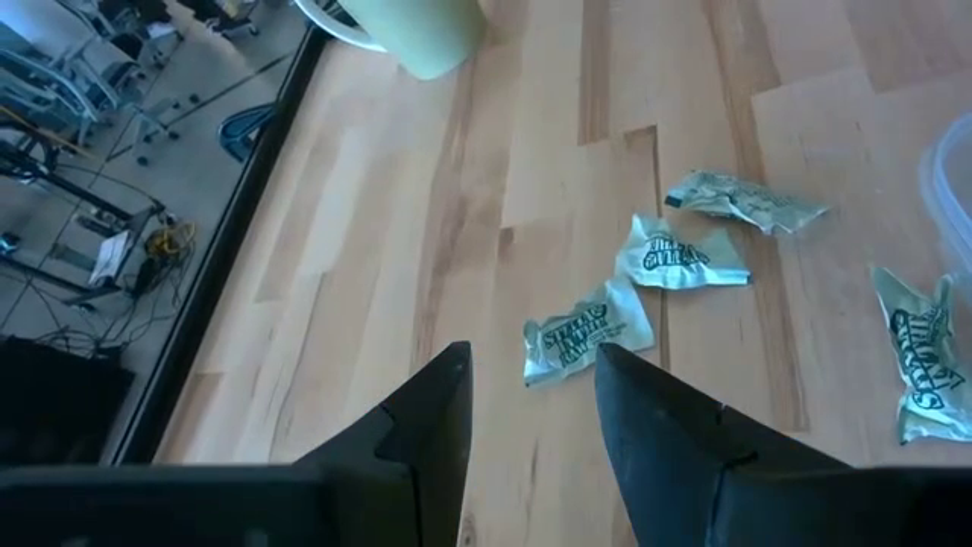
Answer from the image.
Measured along the approach axis, the fingertips are short of the pale wrapper located at column 936, row 400 by 23 mm.
To line up on the pale wrapper located at column 936, row 400, the camera view shows the gripper should go down.
The Euclidean distance from the gripper fingertips to the packet located at column 605, row 318 is 108 mm.
To bring the tool in line with the pale wrapper located at column 936, row 400, nudge it right.
